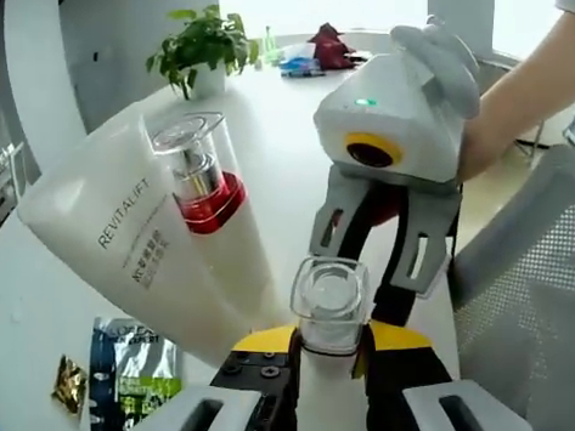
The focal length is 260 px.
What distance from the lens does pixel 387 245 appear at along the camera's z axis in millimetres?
250

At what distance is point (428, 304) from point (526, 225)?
0.11 meters

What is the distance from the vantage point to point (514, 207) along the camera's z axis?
0.15 metres

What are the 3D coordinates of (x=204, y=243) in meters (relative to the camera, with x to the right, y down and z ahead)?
(-0.041, 0.014, 0.122)

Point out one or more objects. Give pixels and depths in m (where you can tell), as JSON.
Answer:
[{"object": "grey mesh chair", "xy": [562, 281]}, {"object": "white REVITALIFT tube", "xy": [111, 220], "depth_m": 0.068}, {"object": "gold wrapper", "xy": [68, 381]}, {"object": "potted plant", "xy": [206, 45], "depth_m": 0.658}, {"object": "clear cap", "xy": [333, 299]}, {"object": "white table", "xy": [26, 305]}]

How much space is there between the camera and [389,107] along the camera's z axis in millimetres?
93

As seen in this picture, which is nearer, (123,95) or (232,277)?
(232,277)

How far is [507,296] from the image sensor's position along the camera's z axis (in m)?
0.15

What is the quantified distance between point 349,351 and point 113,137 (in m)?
0.13

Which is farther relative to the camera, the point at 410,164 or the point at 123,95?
the point at 123,95

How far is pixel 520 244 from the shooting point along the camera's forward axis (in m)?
0.14

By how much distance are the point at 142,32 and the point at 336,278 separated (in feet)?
10.06

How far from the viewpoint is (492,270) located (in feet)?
0.55

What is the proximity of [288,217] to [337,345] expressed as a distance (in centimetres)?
20.4

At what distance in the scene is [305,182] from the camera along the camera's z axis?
0.35 m

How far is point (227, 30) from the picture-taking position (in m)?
0.66

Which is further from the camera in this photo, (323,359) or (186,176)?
(323,359)

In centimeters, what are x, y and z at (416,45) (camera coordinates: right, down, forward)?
(5.7, -7.9, 8.9)
